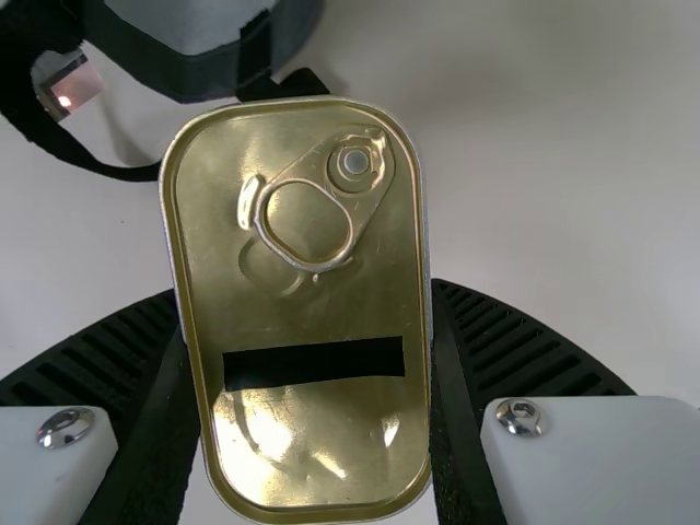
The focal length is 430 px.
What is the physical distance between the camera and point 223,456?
3.83 inches

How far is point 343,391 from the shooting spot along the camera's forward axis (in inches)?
3.79

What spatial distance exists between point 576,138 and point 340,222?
23.7cm

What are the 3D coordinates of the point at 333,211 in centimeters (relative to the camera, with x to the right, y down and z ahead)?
(-0.4, -1.1, 9.2)

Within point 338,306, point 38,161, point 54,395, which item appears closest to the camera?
point 54,395

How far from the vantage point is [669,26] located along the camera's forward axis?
26.8cm

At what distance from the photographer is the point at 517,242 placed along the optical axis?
267mm

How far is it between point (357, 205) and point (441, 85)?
0.676 feet

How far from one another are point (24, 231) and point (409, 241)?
0.889ft

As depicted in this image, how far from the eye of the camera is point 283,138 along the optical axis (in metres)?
0.090

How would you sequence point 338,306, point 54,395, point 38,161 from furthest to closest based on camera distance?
point 38,161, point 338,306, point 54,395

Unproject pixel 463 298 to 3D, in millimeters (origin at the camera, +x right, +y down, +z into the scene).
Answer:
(28, 9, 106)

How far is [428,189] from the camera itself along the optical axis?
0.871 feet

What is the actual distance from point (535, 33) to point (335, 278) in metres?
0.255

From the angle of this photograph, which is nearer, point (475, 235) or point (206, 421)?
point (206, 421)

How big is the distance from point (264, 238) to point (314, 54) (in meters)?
0.210

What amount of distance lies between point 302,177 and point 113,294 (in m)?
0.221

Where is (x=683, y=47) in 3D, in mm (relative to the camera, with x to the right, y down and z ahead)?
(209, -135, 268)

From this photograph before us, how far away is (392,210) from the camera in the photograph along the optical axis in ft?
0.302

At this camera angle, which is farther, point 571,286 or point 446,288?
point 571,286

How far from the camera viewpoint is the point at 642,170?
10.56 inches

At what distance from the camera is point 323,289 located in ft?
0.307
